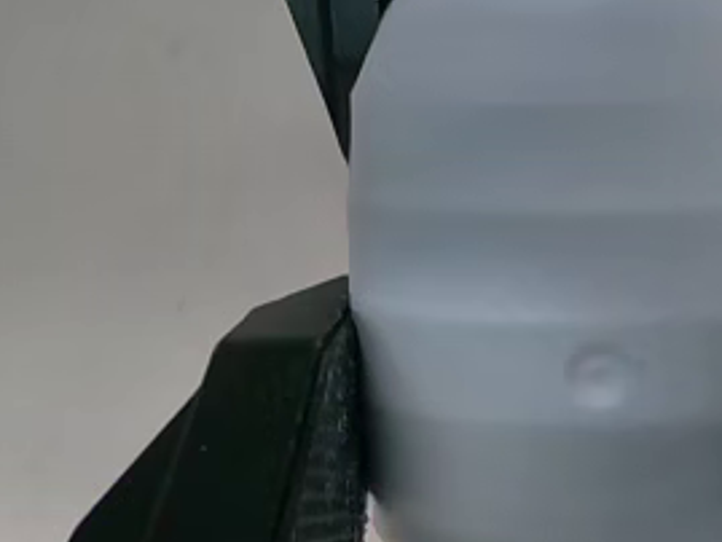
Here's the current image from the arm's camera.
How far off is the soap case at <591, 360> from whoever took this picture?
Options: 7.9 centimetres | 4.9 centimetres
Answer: 7.9 centimetres
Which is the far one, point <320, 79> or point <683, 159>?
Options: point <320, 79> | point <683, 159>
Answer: point <320, 79>
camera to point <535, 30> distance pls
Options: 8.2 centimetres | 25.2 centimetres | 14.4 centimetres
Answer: 8.2 centimetres
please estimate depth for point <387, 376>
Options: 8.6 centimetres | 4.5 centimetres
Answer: 8.6 centimetres
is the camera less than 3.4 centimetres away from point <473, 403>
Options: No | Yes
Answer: No
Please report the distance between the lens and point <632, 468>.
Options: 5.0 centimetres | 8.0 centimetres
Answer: 8.0 centimetres
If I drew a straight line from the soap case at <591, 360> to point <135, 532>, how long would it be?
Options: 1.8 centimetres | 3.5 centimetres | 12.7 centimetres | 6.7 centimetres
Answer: 3.5 centimetres
